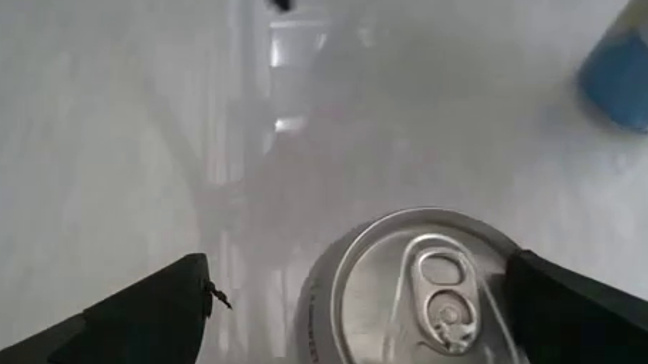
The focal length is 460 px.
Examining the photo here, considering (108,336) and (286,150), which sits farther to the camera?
(286,150)

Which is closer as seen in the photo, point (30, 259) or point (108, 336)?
point (108, 336)

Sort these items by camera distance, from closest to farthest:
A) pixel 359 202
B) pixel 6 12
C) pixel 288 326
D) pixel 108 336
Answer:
pixel 108 336 → pixel 288 326 → pixel 359 202 → pixel 6 12

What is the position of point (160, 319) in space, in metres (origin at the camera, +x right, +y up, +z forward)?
(-0.028, -0.024, 0.079)

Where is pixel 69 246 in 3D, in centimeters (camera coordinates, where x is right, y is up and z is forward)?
(-12.8, -3.3, 23.0)

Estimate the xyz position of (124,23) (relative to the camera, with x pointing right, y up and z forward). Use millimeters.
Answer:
(-125, 99, 289)

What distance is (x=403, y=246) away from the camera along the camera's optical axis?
10.9 centimetres

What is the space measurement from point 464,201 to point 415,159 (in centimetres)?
3.4

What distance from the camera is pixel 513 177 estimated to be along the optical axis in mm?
248

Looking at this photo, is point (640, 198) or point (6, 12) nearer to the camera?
point (640, 198)

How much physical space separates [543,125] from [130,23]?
0.832ft

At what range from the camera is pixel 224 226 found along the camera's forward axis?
23.5 centimetres

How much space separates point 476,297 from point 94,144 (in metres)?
0.22

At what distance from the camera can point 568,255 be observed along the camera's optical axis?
23.2cm

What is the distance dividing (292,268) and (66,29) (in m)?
0.21

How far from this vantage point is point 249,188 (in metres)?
0.24

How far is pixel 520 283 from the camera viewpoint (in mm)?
99

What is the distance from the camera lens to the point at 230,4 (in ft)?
0.97

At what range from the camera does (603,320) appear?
0.07 m

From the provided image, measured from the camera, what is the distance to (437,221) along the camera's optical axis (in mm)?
113

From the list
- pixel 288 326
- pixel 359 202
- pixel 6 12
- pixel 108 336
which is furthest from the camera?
pixel 6 12

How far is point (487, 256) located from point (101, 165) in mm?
211

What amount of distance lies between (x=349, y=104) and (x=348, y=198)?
5.7cm
